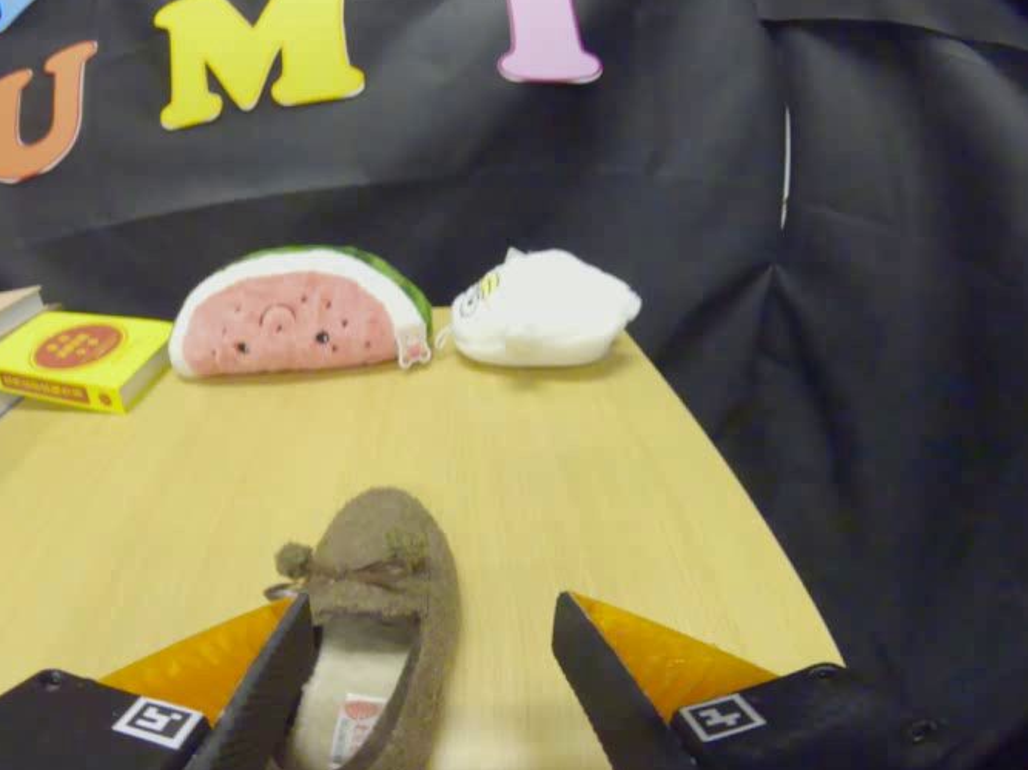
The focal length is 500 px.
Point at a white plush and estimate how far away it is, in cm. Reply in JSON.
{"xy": [544, 313], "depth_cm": 48.5}
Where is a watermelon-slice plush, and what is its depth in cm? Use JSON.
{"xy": [312, 305], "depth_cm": 50.5}
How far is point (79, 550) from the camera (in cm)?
29.1
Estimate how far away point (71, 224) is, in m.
0.696
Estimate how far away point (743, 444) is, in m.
0.881
